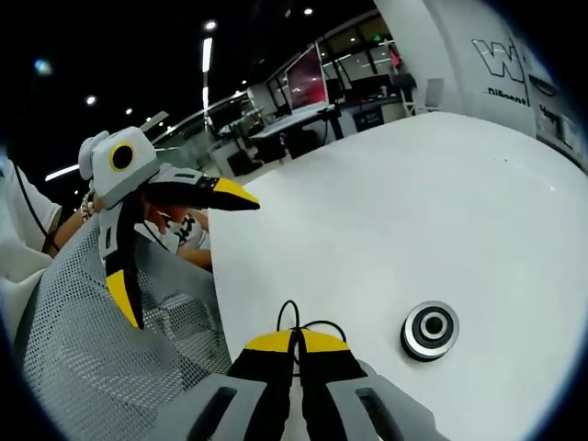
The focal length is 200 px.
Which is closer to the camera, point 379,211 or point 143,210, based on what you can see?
point 143,210

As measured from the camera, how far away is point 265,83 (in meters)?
4.09

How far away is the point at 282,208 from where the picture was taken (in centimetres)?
32.6

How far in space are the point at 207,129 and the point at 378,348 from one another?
5620mm

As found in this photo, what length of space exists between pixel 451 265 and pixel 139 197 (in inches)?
12.75

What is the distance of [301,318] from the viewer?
6.26 inches

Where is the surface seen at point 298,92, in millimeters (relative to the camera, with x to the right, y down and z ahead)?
(6, -593, 651)

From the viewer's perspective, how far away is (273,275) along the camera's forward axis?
0.696ft

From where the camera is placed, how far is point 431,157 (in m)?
0.30

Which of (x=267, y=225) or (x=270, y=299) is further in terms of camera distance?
(x=267, y=225)

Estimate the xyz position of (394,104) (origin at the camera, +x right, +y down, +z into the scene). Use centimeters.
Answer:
(113.2, -151.5, 167.1)

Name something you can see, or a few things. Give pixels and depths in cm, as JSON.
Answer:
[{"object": "wheel", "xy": [430, 330], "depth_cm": 9.4}]

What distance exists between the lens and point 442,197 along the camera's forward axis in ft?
0.69

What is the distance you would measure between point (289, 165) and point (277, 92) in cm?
524.9

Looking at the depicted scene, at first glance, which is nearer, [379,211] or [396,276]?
[396,276]

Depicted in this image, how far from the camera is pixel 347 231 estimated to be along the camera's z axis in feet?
0.74

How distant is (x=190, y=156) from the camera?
4392 millimetres

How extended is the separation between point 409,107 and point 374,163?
219.3 centimetres
